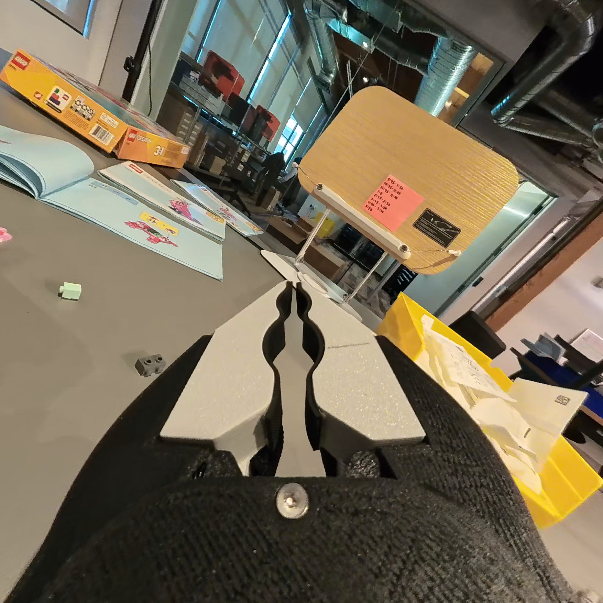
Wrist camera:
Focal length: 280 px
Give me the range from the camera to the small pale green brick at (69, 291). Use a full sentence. The distance between the lens and the small pale green brick at (69, 291) is 19.4cm.
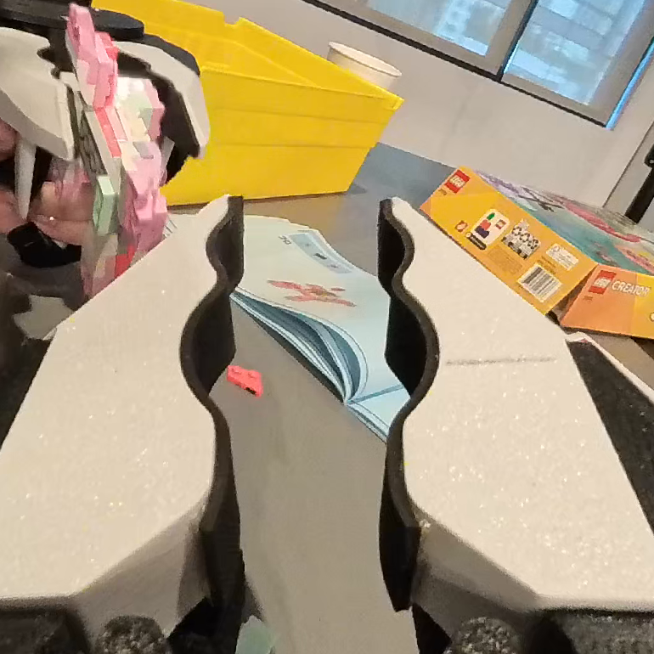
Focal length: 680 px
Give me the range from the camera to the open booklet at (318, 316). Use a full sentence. The distance between the lens and the open booklet at (318, 316) is 35.1cm.
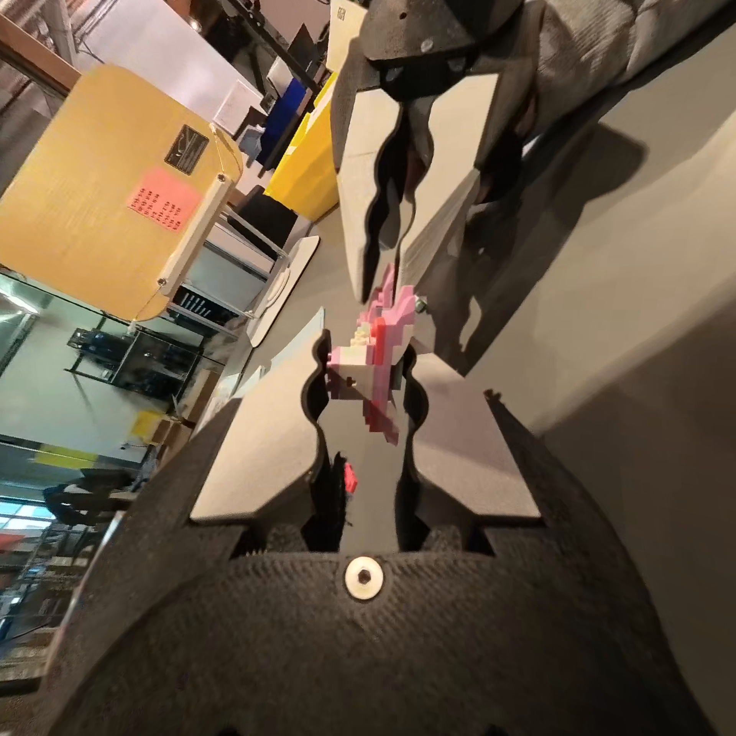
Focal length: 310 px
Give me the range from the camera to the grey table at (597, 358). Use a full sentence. The distance between the lens and the grey table at (597, 358) is 12.9cm.
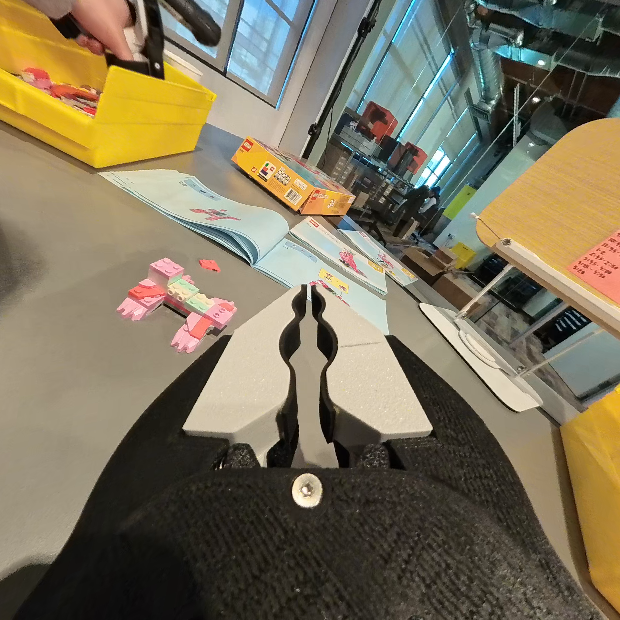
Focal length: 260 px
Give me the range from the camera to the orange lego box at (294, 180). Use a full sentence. The distance between the lens and the orange lego box at (294, 180) is 51.6cm.
